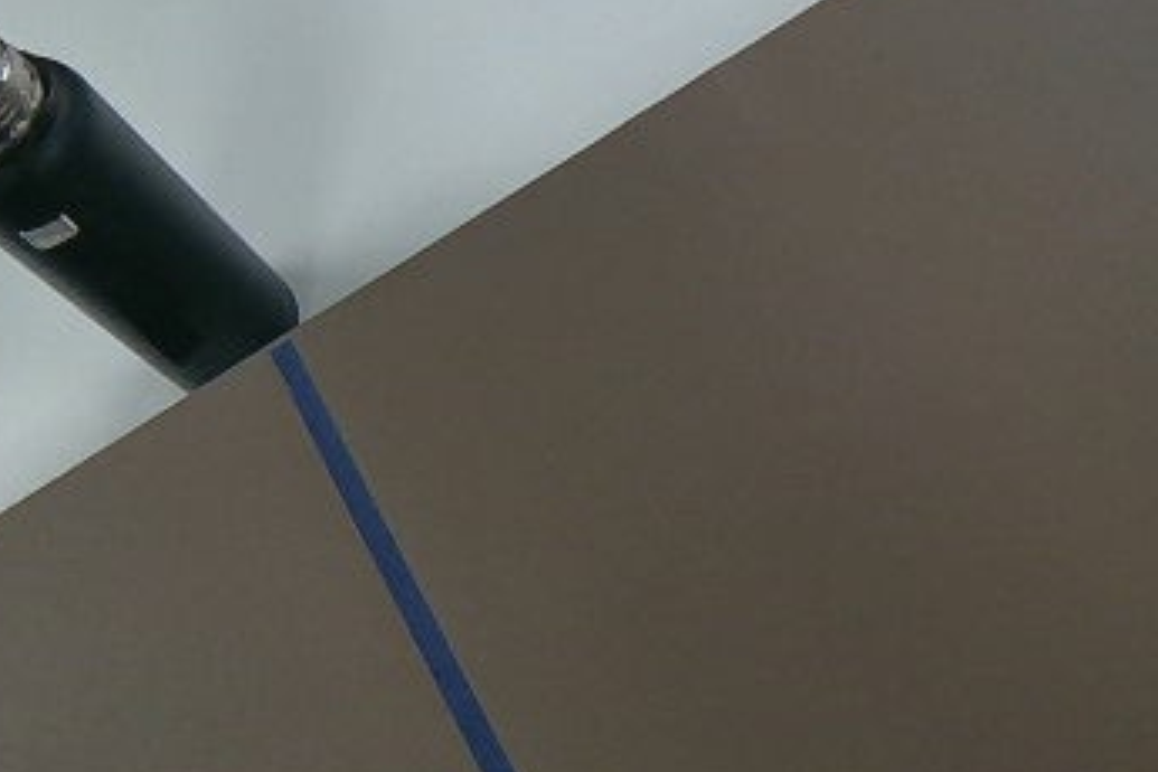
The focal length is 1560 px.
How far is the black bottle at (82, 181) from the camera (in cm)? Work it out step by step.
Real size ≈ 6.8 cm
Edge pixels: (10, 254), (133, 131)
Size in the image = √((133 - 10)² + (254 - 131)²) = 174 px
Depth = focal length · real size / size in the image = 1560 · 6.8 / 174 = 61.0 cm
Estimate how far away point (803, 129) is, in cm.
63.3
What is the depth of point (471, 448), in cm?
59.9
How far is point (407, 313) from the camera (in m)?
0.63
